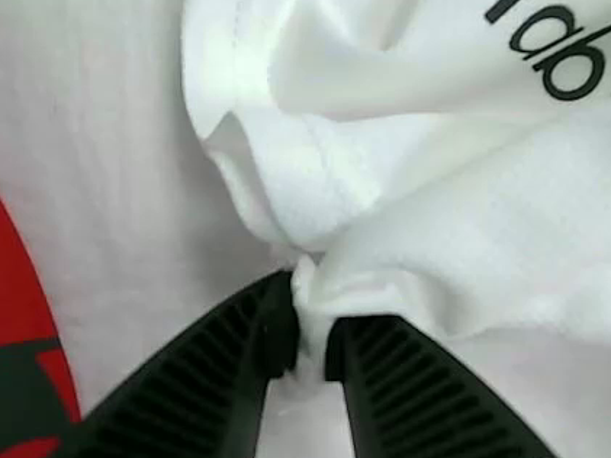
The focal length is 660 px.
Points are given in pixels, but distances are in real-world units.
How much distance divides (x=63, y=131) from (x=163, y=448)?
0.093m

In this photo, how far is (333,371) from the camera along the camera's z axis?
12.4 centimetres

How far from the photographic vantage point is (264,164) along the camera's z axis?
0.125 metres

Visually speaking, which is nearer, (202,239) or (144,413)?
(144,413)

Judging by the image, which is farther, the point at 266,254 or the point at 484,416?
the point at 266,254

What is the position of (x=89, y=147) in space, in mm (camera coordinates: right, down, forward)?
(-50, -19, 155)

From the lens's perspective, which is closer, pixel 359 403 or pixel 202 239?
pixel 359 403

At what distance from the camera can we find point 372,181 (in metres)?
0.127

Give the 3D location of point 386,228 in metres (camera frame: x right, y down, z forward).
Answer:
(0.015, 0.000, 0.125)

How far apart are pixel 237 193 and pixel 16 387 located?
61mm

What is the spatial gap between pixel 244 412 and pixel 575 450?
74mm

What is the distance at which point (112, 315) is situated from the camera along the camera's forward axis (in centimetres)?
15.6

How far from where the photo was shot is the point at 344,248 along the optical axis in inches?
5.00

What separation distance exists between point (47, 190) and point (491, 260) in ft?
0.332

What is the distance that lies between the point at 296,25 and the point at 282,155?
0.091 feet

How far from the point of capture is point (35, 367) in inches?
5.53

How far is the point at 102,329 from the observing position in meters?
0.156

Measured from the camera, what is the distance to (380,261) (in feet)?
0.410

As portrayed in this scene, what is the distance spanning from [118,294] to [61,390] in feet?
0.079

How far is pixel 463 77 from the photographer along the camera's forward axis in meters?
0.128

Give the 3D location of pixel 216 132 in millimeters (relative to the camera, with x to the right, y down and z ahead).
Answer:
(-17, -19, 129)
